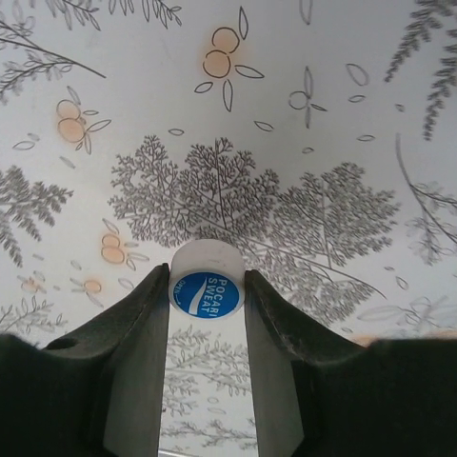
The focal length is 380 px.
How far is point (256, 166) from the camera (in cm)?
14.8
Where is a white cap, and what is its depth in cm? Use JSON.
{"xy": [207, 267], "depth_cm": 13.3}
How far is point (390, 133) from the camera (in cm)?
13.8
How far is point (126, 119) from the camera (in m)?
0.142
